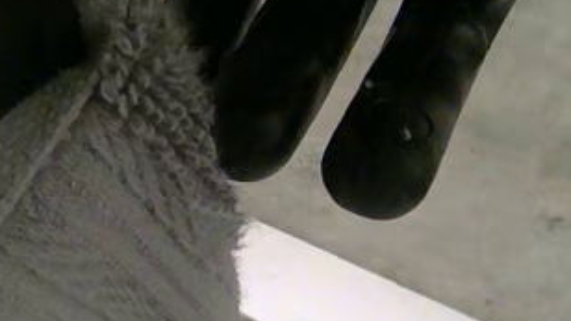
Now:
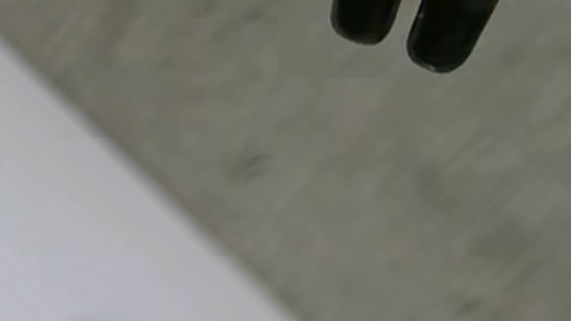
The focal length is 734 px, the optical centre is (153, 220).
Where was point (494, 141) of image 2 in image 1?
[525, 77]
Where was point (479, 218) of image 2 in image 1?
[536, 144]
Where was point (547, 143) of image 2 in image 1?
out of view
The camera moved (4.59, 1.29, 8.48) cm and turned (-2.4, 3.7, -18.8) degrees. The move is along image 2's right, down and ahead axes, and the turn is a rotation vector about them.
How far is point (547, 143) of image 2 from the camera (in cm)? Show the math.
Same point in image 1: out of view, so can't triangulate
Estimated depth ≈ 51.7 cm
